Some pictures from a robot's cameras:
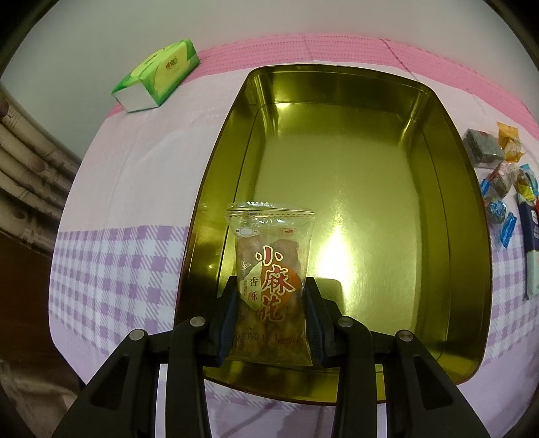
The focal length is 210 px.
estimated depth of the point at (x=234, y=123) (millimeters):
138
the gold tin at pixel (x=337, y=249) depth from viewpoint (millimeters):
138
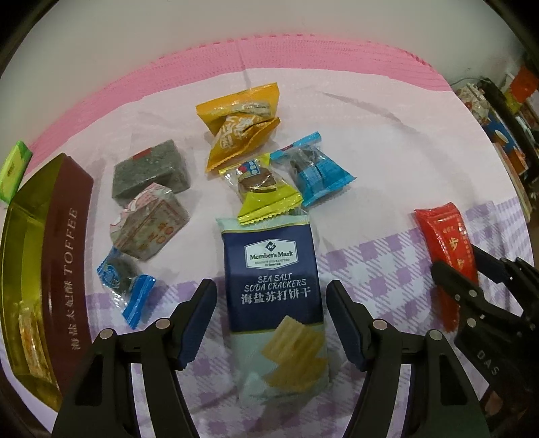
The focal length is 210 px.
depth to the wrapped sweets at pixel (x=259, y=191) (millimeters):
129
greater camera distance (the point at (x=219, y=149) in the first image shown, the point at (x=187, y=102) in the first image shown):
point at (x=187, y=102) in the first image shown
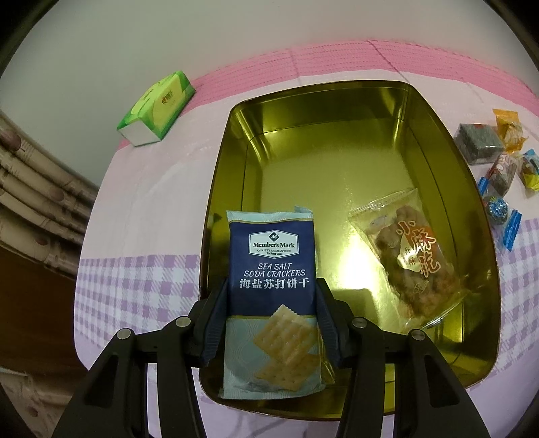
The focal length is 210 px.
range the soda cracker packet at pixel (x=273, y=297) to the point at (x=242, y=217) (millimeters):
52
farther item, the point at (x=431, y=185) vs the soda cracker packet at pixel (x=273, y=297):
point at (x=431, y=185)
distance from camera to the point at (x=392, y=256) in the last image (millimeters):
116
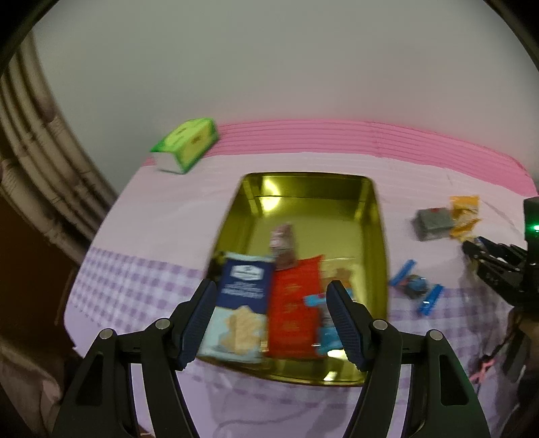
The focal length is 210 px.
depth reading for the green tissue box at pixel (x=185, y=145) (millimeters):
372
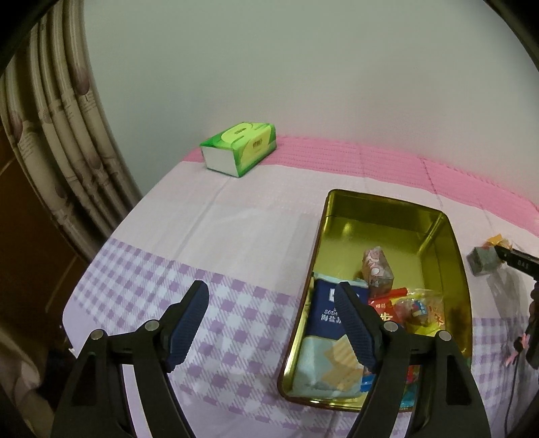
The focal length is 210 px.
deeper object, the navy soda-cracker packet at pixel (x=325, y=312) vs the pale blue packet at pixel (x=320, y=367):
navy soda-cracker packet
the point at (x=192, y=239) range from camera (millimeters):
282
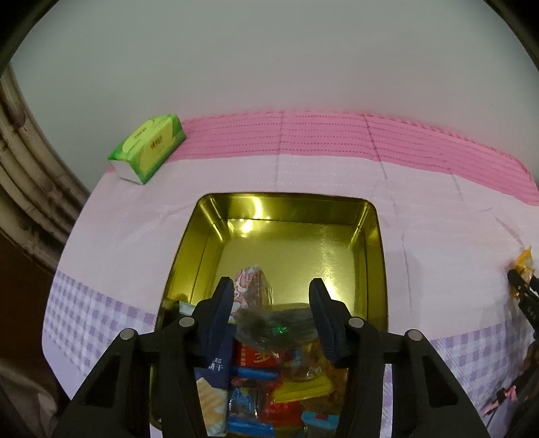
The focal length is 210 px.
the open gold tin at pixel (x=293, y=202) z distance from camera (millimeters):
202
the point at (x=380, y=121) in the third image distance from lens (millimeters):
173
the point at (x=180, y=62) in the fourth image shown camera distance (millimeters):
354
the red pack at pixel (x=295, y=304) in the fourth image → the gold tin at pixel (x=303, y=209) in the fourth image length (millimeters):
142
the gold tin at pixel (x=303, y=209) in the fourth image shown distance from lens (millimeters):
291
